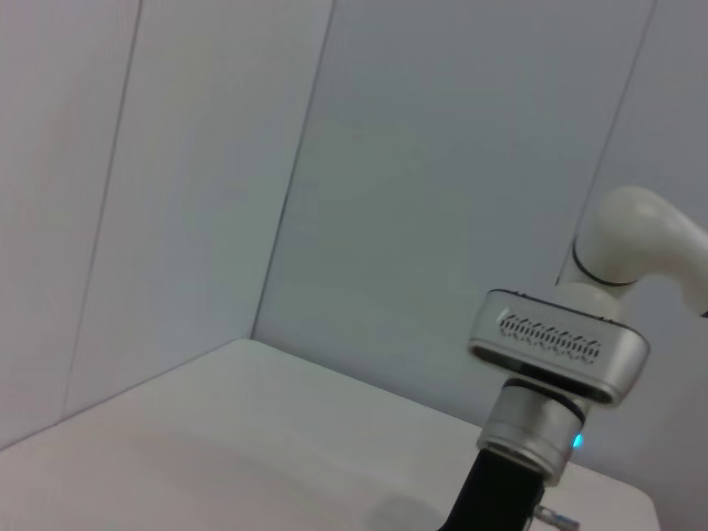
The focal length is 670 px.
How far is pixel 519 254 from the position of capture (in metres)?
0.898

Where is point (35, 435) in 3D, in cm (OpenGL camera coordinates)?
(-28.0, -15.1, -61.5)

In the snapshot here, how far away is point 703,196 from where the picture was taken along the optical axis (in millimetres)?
828

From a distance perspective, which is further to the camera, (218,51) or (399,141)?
(399,141)

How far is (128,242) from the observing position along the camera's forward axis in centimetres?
65.9

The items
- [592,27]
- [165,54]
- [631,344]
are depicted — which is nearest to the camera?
[631,344]

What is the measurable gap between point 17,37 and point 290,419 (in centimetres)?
49.4

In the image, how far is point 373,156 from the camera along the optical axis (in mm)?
941

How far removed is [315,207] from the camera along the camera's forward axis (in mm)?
979

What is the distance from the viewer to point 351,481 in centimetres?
69.3

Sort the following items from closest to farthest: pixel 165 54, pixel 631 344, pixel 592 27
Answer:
pixel 631 344
pixel 165 54
pixel 592 27

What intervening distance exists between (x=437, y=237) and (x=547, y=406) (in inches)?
18.93

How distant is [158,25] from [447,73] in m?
0.422

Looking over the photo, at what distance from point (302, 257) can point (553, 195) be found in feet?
1.189

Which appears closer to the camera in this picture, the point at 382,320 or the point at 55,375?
the point at 55,375

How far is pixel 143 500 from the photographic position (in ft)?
1.865

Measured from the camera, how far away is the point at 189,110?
684 millimetres

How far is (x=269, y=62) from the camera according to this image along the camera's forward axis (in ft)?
2.655

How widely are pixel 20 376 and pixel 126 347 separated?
148mm

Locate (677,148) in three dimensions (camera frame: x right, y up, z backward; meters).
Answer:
(0.402, 0.146, -0.828)

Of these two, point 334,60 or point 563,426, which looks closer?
point 563,426

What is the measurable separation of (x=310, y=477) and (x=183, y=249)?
0.287 metres

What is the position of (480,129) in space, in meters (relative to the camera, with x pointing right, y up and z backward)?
(0.177, 0.183, -0.890)
